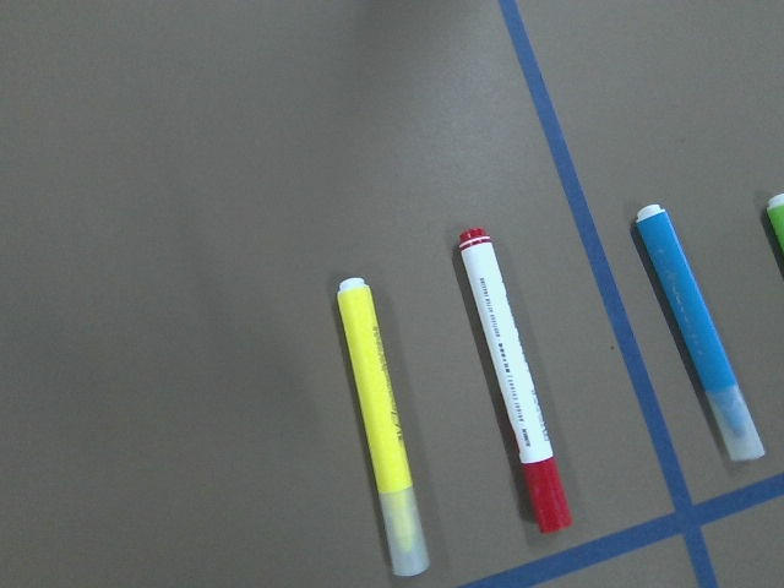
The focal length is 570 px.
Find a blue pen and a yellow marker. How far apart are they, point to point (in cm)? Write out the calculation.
Blue pen: pixel (670, 263), depth ≈ 26.9 cm
Yellow marker: pixel (355, 299), depth ≈ 24.9 cm
Difference in the image plane ≈ 14.8 cm
Depth difference = 26.9 − 24.9 = 2.0 cm
Distance = √(difference in the image plane² + depth difference²) = √(14.8² + 2.0²) = 14.9 cm
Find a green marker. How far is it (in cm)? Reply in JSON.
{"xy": [777, 202], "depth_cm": 29.3}
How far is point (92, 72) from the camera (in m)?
0.265
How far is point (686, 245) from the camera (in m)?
0.286
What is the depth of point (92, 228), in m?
0.252
